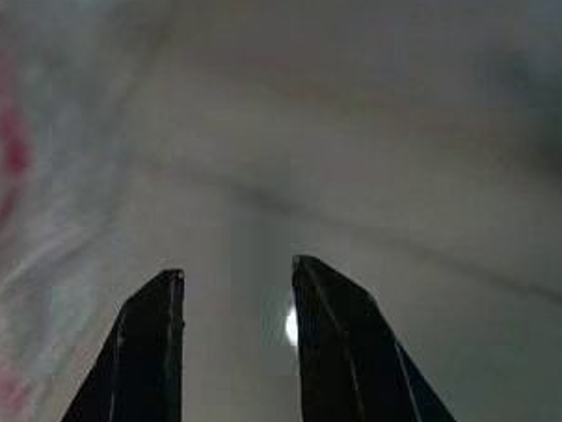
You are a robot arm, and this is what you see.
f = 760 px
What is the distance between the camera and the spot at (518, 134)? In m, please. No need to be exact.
0.92
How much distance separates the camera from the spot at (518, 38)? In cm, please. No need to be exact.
97
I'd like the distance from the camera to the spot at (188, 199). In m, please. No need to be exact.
0.83
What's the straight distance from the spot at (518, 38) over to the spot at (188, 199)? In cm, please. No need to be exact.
46
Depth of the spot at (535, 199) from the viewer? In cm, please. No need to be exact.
90
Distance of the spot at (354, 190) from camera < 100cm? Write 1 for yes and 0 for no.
1
